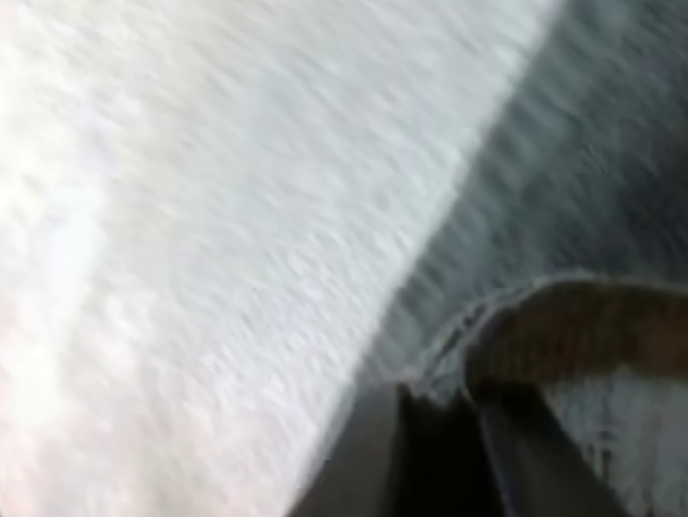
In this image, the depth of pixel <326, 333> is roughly twelve inches.
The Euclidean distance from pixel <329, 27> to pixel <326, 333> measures four inches.
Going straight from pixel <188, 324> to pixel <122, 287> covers two inches.
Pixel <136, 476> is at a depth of eighteen inches.
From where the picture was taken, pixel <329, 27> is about ten inches away.
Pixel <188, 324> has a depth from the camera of fifteen inches.
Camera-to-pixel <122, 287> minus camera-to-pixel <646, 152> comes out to eight inches.
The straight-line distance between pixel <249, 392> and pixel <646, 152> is eight inches.
